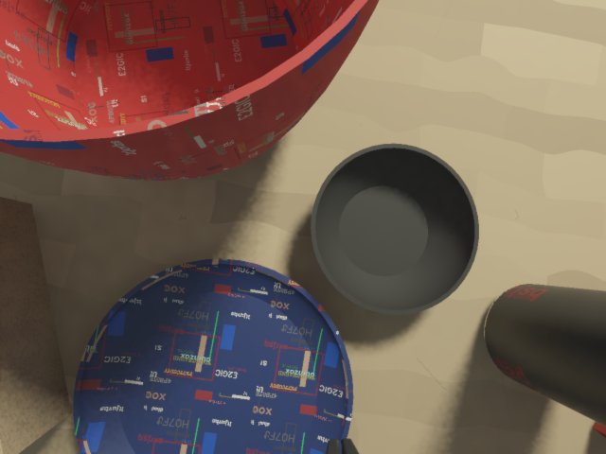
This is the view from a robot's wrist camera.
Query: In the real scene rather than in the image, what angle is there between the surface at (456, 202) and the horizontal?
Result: 63 deg.
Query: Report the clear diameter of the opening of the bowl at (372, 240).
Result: 78 mm.
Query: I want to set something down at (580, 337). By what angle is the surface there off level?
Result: 90 deg.
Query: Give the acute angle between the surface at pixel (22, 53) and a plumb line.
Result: 15 deg.
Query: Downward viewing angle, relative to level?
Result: 84 deg.
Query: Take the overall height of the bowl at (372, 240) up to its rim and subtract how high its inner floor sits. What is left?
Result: 21 mm.
